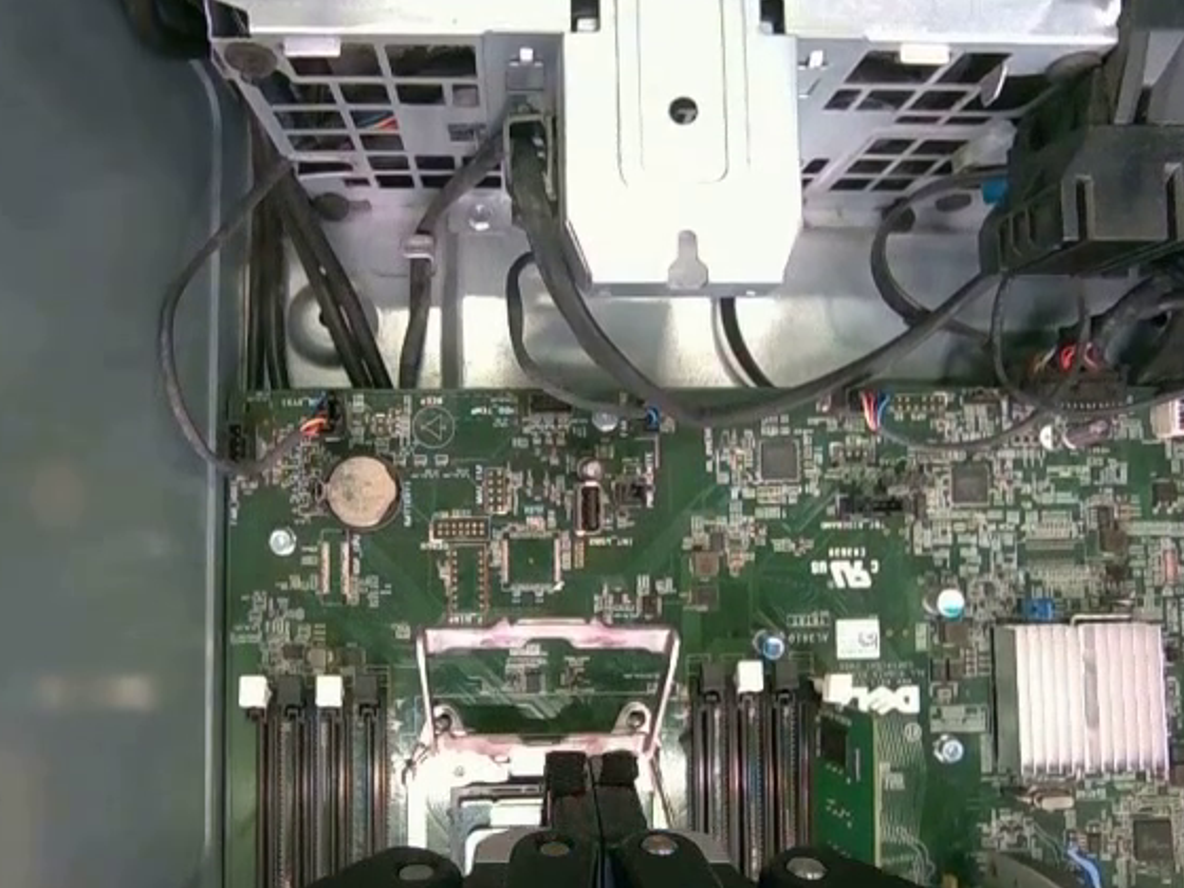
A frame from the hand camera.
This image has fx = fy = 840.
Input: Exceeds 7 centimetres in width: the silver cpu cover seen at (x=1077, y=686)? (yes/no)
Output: no
